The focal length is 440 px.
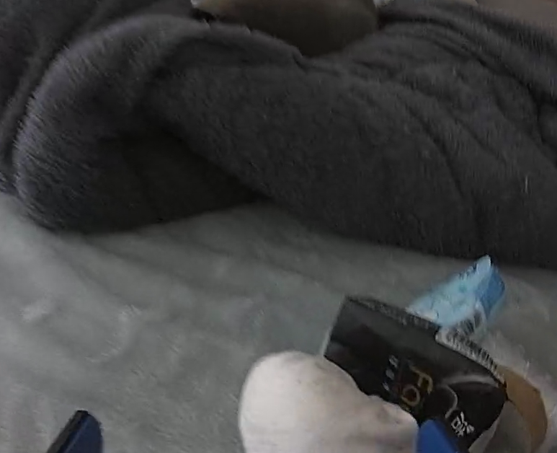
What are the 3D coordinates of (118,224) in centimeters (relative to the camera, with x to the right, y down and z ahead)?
(-9.8, -0.3, 26.0)

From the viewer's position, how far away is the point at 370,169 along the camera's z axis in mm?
261

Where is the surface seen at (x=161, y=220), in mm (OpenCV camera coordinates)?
(-75, -5, 280)

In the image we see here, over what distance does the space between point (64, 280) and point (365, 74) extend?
0.270m

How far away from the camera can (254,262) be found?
10.21 inches

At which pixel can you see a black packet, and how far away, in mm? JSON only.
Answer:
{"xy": [406, 368], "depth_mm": 149}

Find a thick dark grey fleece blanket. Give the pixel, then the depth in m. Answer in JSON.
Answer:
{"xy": [406, 123], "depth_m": 0.279}

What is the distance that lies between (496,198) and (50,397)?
0.293m

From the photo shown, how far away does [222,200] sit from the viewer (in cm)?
30.2

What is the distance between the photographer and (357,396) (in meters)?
0.121

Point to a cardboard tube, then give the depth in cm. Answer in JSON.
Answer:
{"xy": [528, 412], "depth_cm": 13.8}

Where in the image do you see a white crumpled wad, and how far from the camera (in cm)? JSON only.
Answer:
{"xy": [326, 448], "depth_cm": 10.6}

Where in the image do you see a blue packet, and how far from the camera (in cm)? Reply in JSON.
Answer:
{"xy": [460, 300], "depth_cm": 18.8}

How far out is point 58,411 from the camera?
0.146 meters

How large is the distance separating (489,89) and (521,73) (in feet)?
0.167

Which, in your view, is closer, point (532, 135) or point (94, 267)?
point (94, 267)

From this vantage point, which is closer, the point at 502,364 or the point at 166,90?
the point at 502,364

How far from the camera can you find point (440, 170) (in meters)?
0.278

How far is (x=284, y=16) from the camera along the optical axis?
0.363 metres

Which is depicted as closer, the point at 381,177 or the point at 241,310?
the point at 241,310

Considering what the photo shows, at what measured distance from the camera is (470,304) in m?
0.179

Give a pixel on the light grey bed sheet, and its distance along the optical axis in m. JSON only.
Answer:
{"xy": [117, 325], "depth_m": 0.193}

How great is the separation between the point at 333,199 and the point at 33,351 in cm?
18.4
